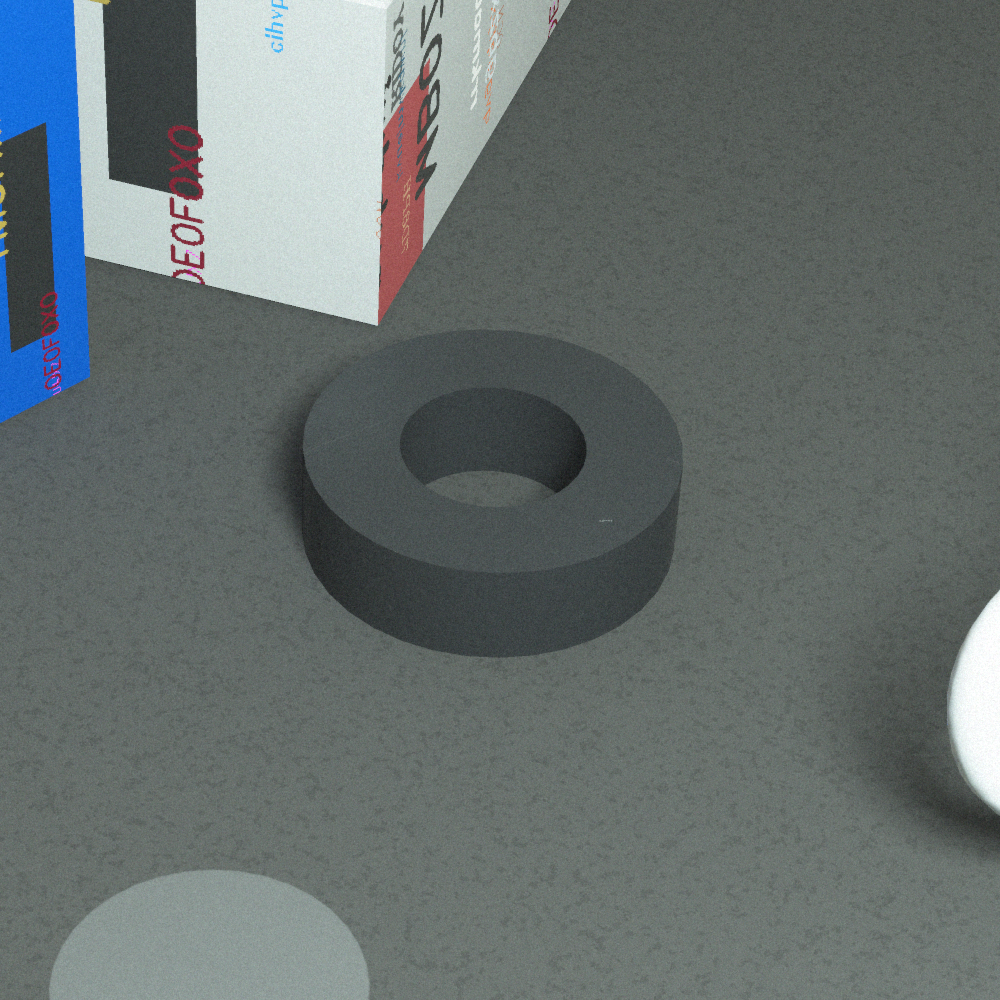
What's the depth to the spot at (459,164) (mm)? ~651 mm
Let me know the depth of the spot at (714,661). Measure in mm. ~557 mm
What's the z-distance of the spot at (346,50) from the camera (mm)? ~584 mm
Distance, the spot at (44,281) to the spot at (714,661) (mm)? ~136 mm
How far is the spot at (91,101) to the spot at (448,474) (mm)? ~97 mm
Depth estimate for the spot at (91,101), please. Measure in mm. ~609 mm
